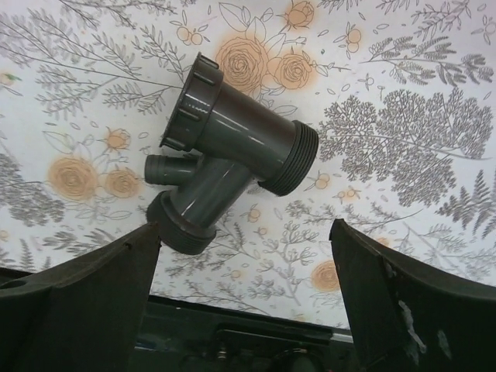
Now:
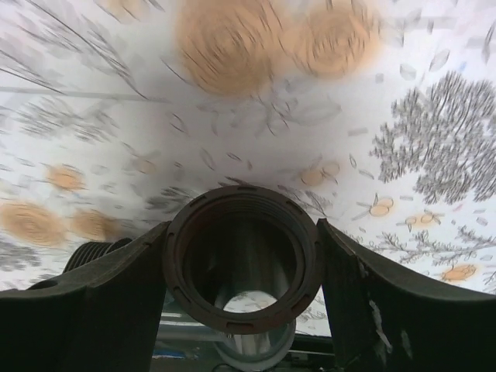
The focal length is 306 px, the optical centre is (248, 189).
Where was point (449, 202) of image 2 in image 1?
[363, 180]
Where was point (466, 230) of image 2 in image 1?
[376, 205]
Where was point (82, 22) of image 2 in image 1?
[165, 42]
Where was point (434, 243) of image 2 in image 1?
[358, 216]
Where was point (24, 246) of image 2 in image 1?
[56, 200]
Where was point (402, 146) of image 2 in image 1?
[332, 136]
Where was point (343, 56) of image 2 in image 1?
[298, 78]
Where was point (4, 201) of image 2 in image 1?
[63, 155]
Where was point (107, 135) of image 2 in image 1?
[157, 110]
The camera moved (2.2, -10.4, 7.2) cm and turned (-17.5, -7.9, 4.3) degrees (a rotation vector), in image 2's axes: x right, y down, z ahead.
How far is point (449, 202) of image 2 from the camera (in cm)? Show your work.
In image 1: (363, 180)
Lens distortion: small
With the camera's turn undone = (363, 180) rotated by (17.5, 7.9, -4.3) degrees = (419, 67)
Shift in y = 67 - 202 = -135 px
Pixels from centre = 67 - 189 = -122 px
Depth = (focal length × move down - pixels from centre × move ahead) / shift = (306 × (-10.4) - (-122) × 7.2) / (-135) = (-3182.4 - (-878.4)) / (-135) = -2304 / (-135) = 17.1 cm
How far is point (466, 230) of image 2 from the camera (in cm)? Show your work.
In image 1: (376, 205)
Lens distortion: small
With the camera's turn undone = (376, 205) rotated by (17.5, 7.9, -4.3) degrees = (433, 95)
Shift in y = 95 - 230 = -135 px
Pixels from centre = 95 - 189 = -94 px
Depth = (focal length × move down - pixels from centre × move ahead) / shift = (306 × (-10.4) - (-94) × 7.2) / (-135) = (-3182.4 - (-676.8)) / (-135) = -2505.6 / (-135) = 18.6 cm
